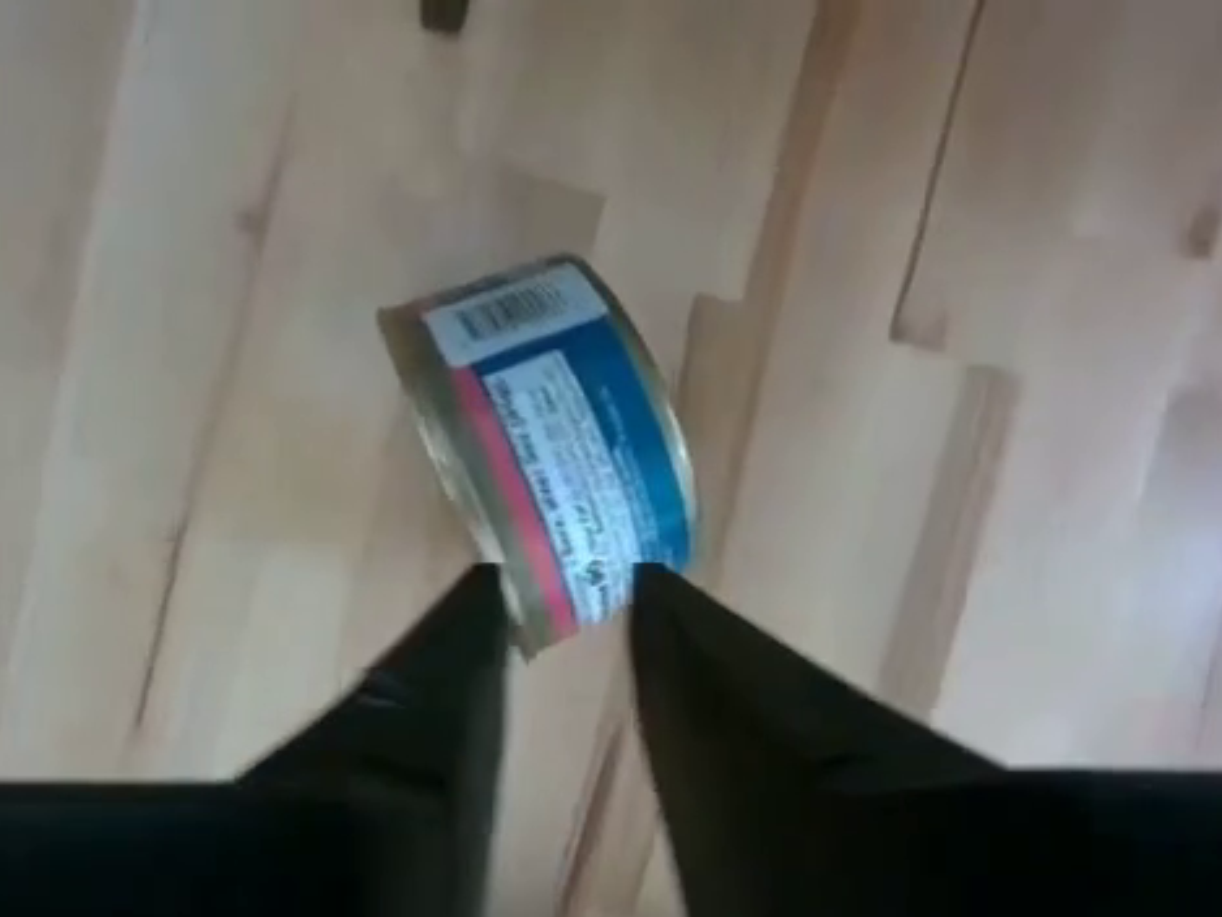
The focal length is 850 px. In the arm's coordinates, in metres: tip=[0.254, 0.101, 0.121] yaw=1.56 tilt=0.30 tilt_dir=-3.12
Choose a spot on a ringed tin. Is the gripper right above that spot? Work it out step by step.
Ringed tin: pixel (535, 386)
Going straight down, the gripper lands at: (565, 562)
Offset right in the picture ≈ -0.005 m
Offset up in the picture ≈ 0.030 m
Picture right, in the arm's axes = (cos(yaw), sin(yaw)) = (cos(1.56), sin(1.56)) = (0.011, 1.000)
Picture up, in the arm's axes = (-sin(yaw), cos(yaw)) = (-1.000, 0.011)
Move = offset right × picture right + offset up × picture up = -0.005 × (0.011, 1.000) + 0.030 × (-1.000, 0.011) = (-0.030, -0.005) m
New position = tip + move = (0.254, 0.101) + (-0.030, -0.005) = (0.224, 0.096) m
Distance to move = √((-0.030)² + (-0.005)²) = 0.030 m
Lined up (within 0.02 m)? 0.030 ≥ 0.02, so no
